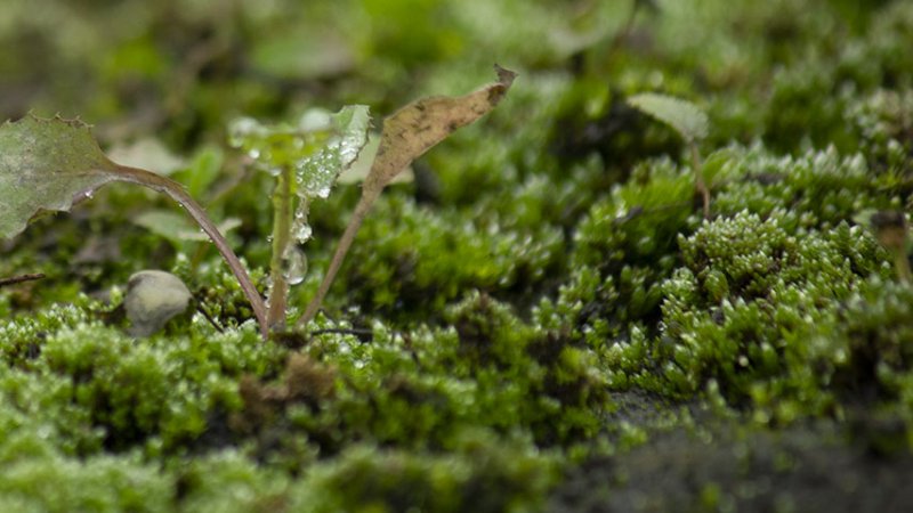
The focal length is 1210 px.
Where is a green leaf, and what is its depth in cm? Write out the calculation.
Location: (329, 161)
Edges: (292, 234), (358, 105)
Apparent size = sqrt((358 - 292)**2 + (234 - 105)**2) = 145 px
Actual size ~ 1.2 cm
Distance from the camera = focal length * actual size / apparent size = 1210 * 1.2 / 145 = 10.0 cm
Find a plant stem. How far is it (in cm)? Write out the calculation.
Location: (208, 229)
Edges: (112, 163), (267, 334)
Apparent size = sqrt((267 - 112)**2 + (334 - 163)**2) = 231 px
Actual size ~ 2.0 cm
Distance from the camera = focal length * actual size / apparent size = 1210 * 2.0 / 231 = 10.5 cm
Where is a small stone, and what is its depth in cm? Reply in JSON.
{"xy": [154, 301], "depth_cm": 10.3}
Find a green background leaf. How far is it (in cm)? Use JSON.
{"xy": [673, 114], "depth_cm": 11.8}
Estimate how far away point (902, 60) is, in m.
0.140
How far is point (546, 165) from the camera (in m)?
0.137
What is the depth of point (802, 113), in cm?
13.4
